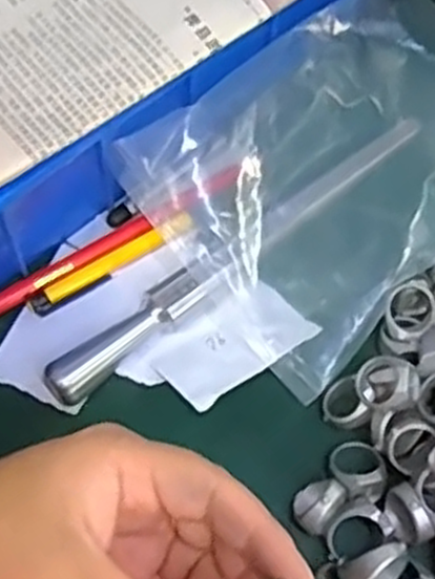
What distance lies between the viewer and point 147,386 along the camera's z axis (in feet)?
1.247

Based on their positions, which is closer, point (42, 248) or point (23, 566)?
point (23, 566)

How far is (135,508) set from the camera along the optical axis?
25.6 centimetres

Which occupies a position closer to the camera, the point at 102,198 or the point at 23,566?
the point at 23,566

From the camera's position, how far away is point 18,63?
332 mm

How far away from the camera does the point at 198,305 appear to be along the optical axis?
38.7cm

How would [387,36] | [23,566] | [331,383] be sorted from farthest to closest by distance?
[387,36], [331,383], [23,566]

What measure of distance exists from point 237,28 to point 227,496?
0.630ft

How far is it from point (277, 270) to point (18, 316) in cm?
12.5

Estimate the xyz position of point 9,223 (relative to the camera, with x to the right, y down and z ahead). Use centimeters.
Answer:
(-10.1, -3.2, 39.7)

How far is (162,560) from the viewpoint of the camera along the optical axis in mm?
278

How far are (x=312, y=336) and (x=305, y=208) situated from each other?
68 mm

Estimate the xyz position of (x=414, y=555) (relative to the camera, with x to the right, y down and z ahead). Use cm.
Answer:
(8.4, 11.4, 34.3)

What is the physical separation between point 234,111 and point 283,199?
0.049m

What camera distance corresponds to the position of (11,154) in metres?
0.311

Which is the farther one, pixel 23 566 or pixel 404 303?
pixel 404 303

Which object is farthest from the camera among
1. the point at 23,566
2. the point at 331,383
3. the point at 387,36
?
the point at 387,36

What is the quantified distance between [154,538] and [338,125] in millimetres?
240

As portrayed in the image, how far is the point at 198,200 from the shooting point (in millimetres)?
375

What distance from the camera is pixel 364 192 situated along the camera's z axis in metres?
0.411

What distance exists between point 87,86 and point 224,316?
127 mm

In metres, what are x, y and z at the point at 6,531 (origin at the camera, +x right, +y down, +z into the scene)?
(-0.062, 0.071, 0.237)

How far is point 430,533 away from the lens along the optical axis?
13.08 inches
